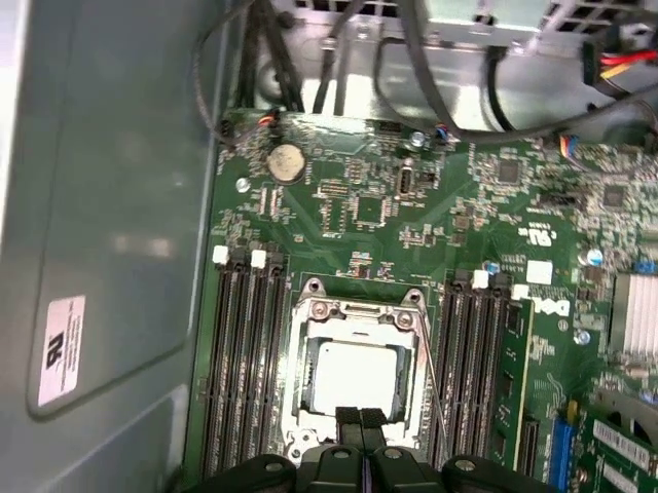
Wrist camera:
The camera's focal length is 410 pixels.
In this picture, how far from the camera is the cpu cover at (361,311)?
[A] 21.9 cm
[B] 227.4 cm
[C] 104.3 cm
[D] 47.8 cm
A
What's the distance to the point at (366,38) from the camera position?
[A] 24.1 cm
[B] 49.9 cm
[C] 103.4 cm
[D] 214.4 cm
A
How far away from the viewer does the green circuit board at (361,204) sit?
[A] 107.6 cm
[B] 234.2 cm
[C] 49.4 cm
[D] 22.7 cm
D
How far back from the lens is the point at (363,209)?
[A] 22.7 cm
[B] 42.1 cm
A
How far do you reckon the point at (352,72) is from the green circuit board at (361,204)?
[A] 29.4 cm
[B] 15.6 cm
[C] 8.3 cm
C
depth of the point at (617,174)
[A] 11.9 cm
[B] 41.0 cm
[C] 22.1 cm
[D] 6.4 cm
C
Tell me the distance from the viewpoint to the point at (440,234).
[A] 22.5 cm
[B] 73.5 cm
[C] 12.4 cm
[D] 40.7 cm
A
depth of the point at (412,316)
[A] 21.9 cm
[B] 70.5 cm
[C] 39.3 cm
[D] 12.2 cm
A
